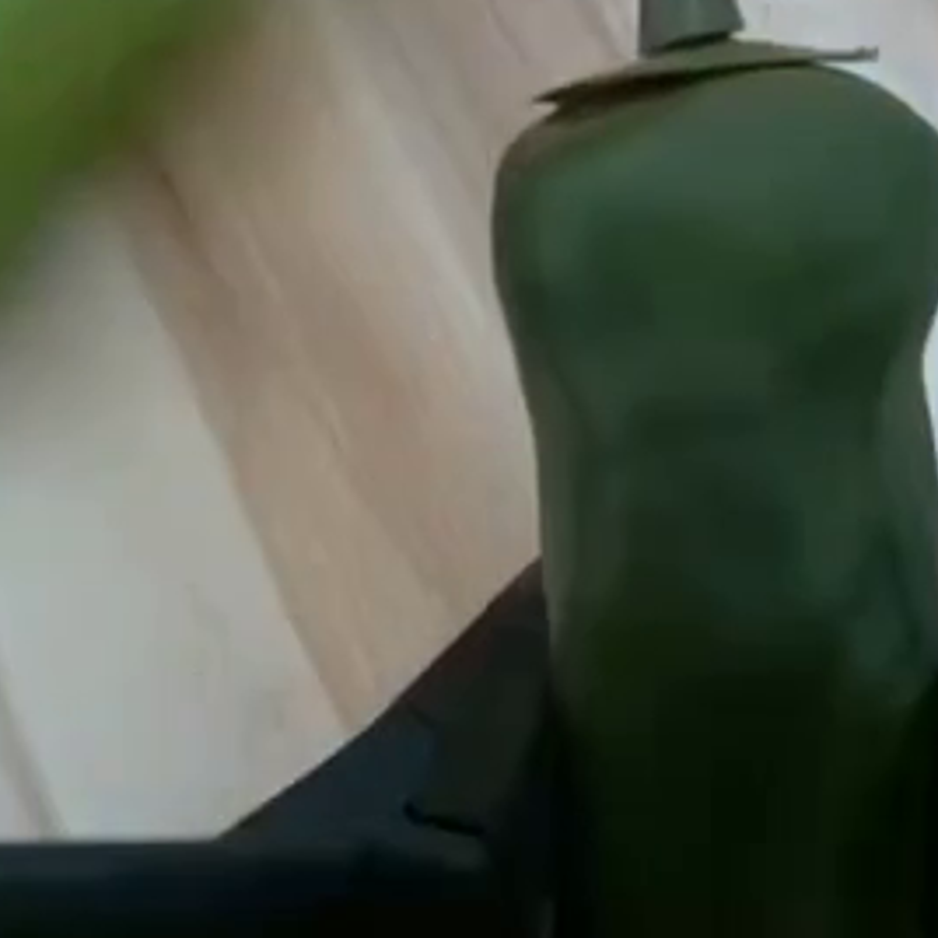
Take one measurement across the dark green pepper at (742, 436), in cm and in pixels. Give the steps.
Real size ≈ 2.9 cm
Edges: (538, 439), (930, 435)
Apparent size = √((930 − 538)² + (439 − 435)²) = 392 px
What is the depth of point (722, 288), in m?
0.07
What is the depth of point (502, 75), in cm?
16.5
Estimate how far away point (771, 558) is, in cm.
7.7
